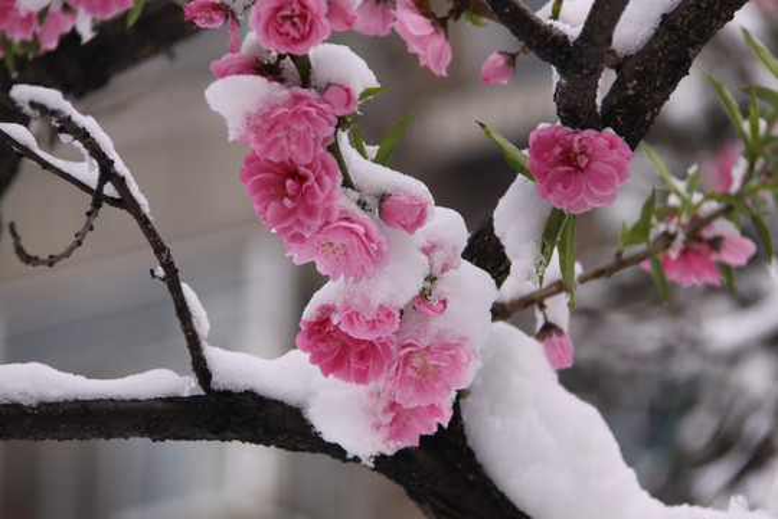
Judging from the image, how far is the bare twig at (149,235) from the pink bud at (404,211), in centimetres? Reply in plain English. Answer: Straight line: 11.4 centimetres.
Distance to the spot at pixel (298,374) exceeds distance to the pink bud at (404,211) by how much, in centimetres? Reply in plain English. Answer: The spot at pixel (298,374) is 12.5 centimetres farther back.
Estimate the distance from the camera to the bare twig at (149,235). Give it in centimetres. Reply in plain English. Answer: Looks like 61.9 centimetres.
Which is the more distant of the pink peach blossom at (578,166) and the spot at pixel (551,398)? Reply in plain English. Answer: The spot at pixel (551,398), it's more distant.
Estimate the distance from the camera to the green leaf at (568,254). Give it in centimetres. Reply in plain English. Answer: Looks like 62.8 centimetres.
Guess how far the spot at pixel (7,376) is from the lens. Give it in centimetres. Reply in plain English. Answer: Looks like 65.8 centimetres.
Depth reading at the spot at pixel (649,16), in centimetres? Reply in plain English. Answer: Close to 64.5 centimetres.
